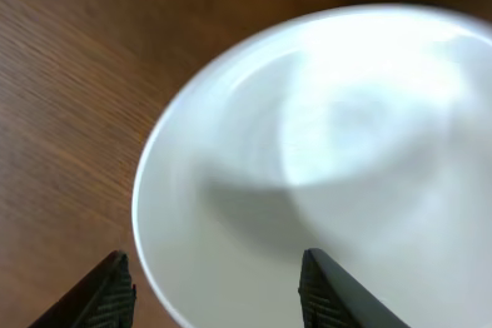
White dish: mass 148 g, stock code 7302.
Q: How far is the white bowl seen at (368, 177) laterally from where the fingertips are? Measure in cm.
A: 5.7 to the right
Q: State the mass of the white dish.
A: The white dish has a mass of 148 g.
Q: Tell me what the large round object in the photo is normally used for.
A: Holding or serving food
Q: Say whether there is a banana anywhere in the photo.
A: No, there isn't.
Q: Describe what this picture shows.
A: A shiny white dish sits on a brown wood-grain surface, with two black gripper fingertips at the bottom edge of the view.
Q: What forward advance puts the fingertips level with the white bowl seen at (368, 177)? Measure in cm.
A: 5.9
